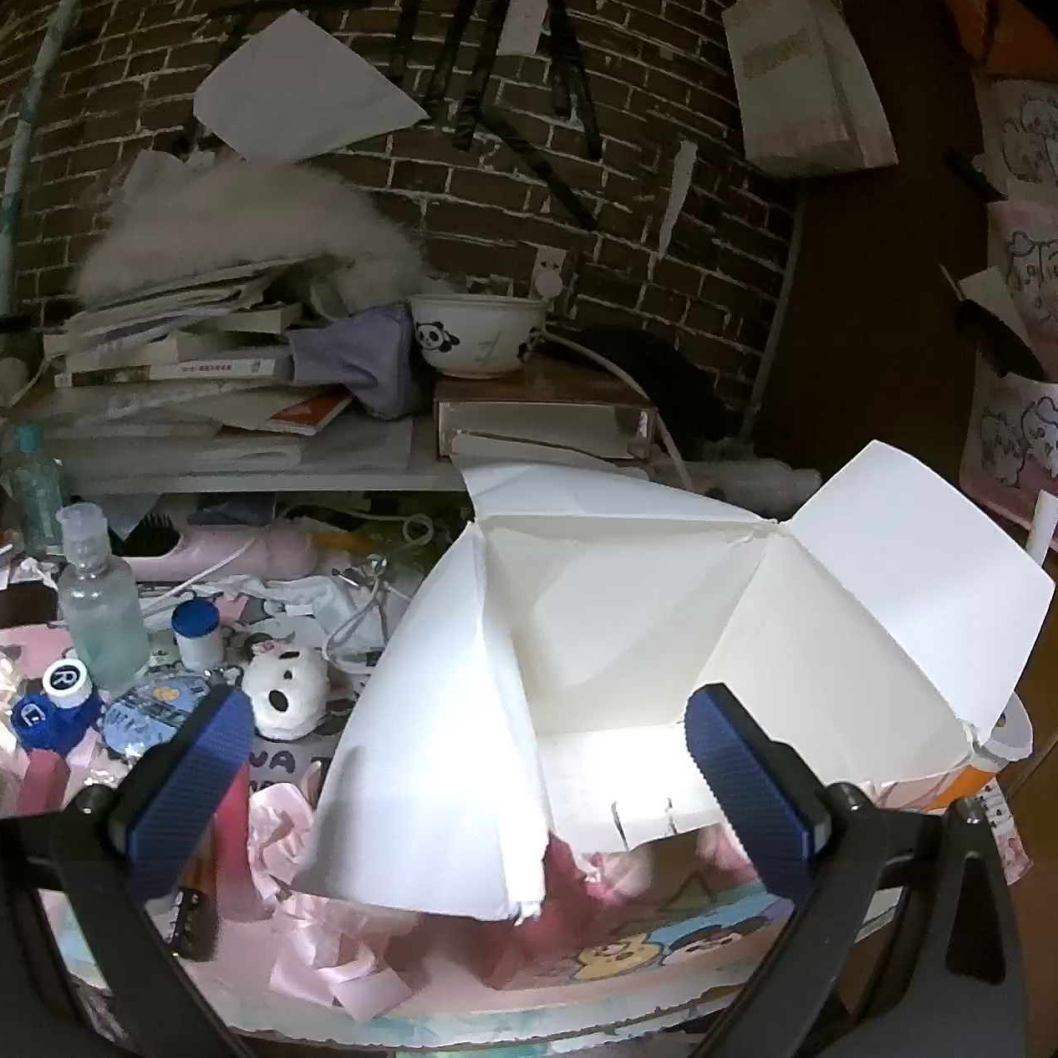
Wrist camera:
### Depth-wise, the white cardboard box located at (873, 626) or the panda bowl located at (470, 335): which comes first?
The white cardboard box is closer to the camera.

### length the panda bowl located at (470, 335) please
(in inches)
Looks like 3.8 in.

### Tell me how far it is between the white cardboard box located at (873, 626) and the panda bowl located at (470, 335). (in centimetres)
Looks like 31.4 cm.

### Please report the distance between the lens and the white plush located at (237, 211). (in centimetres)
38.5 cm from the camera.

